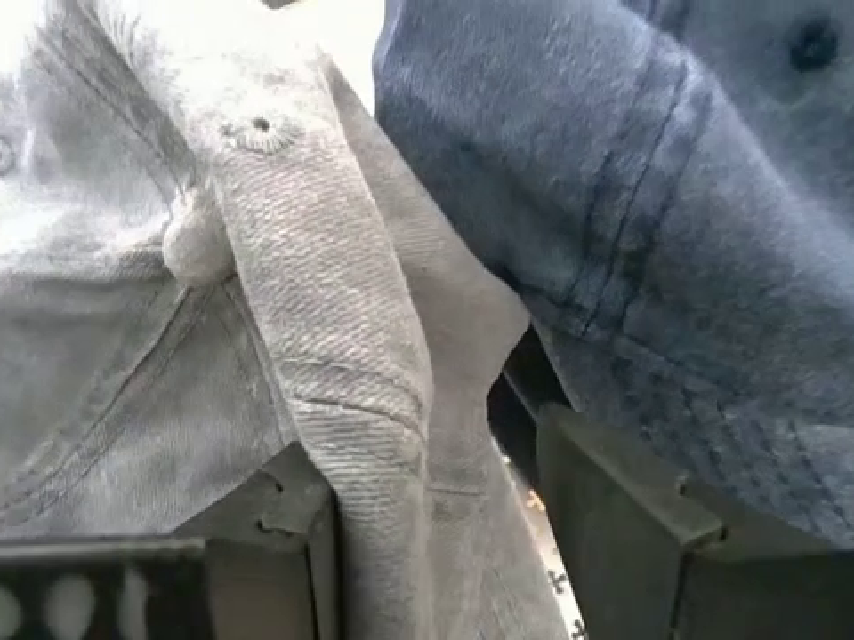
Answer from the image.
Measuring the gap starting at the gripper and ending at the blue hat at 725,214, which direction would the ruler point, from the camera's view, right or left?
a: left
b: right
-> b
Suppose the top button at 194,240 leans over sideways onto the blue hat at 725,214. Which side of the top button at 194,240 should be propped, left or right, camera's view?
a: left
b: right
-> b
